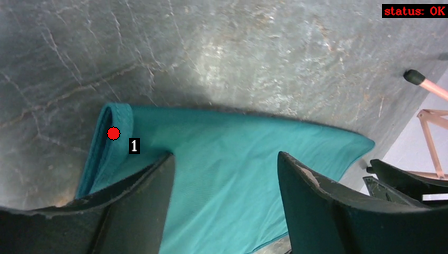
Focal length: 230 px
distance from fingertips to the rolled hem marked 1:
7 centimeters
